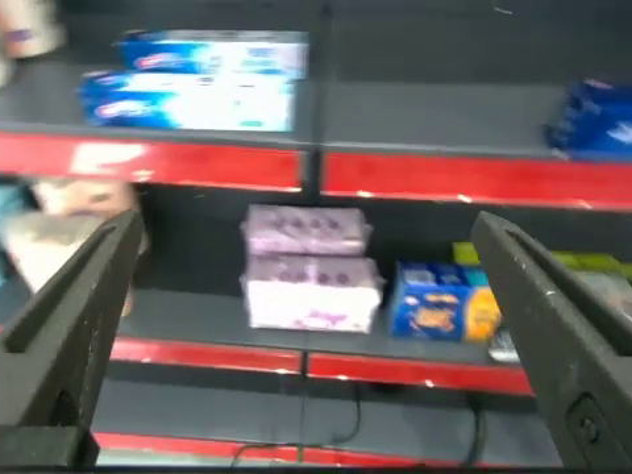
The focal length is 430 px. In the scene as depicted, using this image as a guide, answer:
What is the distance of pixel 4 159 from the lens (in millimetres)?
400

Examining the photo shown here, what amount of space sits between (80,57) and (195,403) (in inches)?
31.31

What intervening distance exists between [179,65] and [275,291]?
1.149ft

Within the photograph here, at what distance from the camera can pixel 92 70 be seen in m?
0.475

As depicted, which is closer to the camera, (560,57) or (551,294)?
(551,294)

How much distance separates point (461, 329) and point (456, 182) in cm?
36.7

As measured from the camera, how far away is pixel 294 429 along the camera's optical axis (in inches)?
39.42

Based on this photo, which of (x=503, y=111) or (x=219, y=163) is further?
(x=503, y=111)

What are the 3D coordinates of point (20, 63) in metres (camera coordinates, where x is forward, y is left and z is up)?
(0.481, 0.355, 0.208)

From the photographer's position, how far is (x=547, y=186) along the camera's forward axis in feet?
1.359

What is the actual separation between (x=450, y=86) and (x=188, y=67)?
0.952 ft

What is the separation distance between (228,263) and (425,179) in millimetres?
488

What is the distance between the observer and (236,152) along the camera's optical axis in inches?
15.57

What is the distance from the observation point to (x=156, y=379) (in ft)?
3.400

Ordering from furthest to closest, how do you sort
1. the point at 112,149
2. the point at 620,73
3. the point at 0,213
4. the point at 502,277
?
the point at 0,213 → the point at 620,73 → the point at 112,149 → the point at 502,277

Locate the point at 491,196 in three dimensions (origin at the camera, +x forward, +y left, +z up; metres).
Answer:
(0.417, -0.162, 0.037)

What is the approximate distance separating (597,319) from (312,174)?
1.102 ft

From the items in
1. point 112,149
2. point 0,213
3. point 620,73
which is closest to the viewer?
point 112,149

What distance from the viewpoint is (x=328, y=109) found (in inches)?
17.66

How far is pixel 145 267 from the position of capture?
30.86 inches

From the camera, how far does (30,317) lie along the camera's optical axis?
0.263ft

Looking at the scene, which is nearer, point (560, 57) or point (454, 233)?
point (560, 57)

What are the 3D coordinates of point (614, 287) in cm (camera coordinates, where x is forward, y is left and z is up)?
(79.9, -51.9, -9.0)
